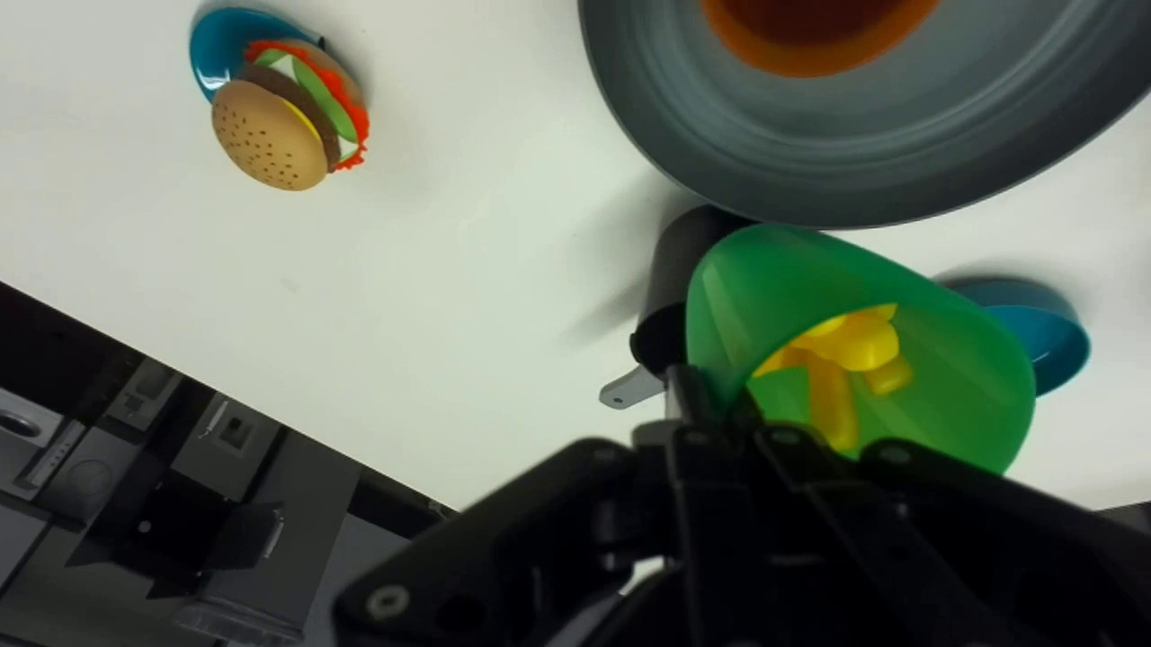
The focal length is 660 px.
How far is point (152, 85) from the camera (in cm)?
41.6
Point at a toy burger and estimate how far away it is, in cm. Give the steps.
Location: (289, 115)
Opposite edges: (253, 177), (335, 61)
Apparent size = sqrt((335 - 253)**2 + (177 - 61)**2) = 142 px
Real size ~ 7.7 cm
Depth = focal length * real size / apparent size = 660 * 7.7 / 142 = 35.8 cm
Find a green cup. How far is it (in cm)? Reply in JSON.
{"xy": [780, 277], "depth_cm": 16.2}
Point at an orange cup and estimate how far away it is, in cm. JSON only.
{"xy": [793, 37], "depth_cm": 24.0}
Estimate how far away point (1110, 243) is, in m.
0.379
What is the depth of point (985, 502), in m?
0.106
